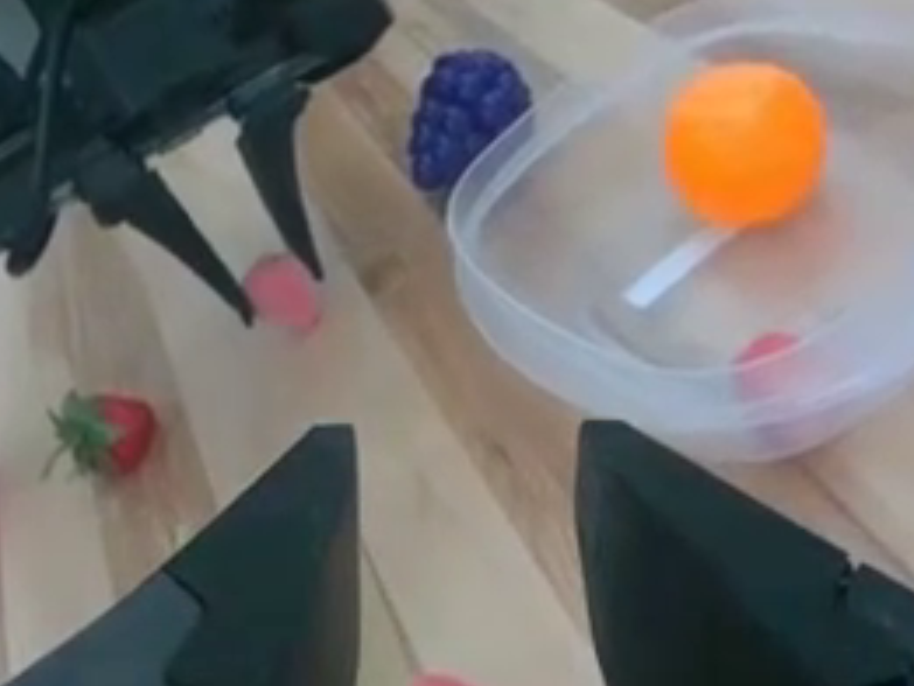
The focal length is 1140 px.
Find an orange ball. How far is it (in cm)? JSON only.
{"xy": [744, 110], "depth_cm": 36.7}
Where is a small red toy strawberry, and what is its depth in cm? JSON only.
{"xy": [103, 421], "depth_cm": 44.2}
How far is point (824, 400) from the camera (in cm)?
28.5
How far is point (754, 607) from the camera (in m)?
0.068
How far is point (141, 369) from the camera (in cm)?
50.3
